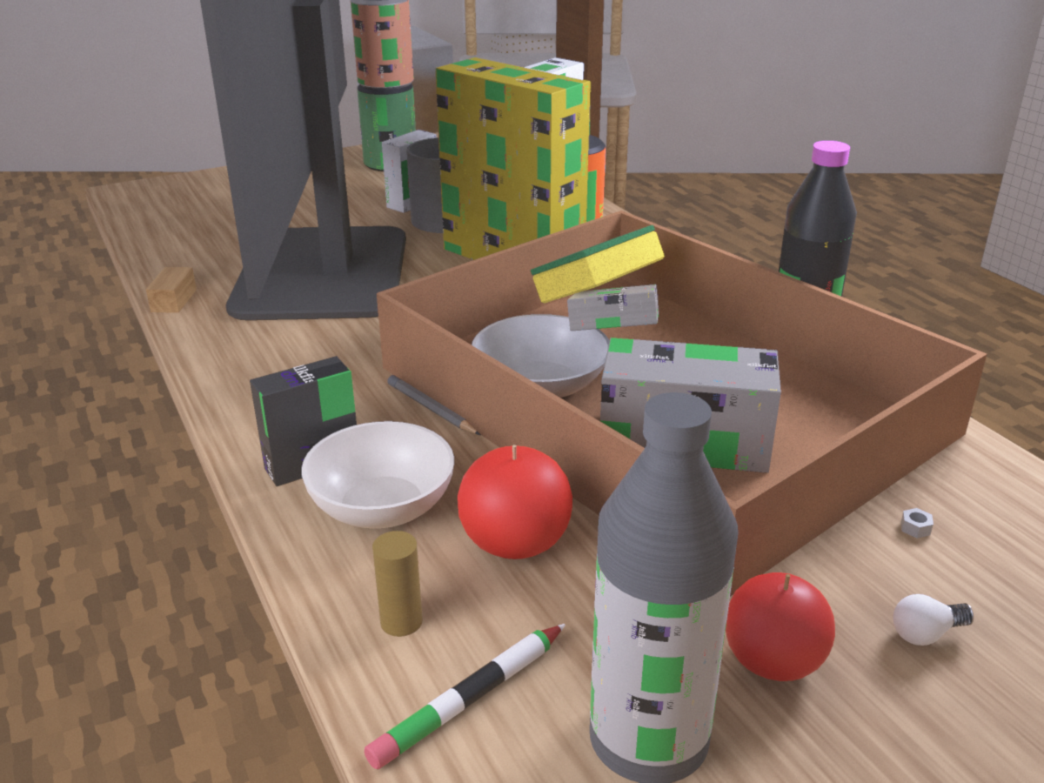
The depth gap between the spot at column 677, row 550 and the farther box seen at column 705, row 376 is 29.6 cm.
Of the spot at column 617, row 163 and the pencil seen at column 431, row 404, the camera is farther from the spot at column 617, row 163.
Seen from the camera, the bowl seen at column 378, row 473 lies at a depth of 77.6 cm.
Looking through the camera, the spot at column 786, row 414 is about 84.9 cm away.
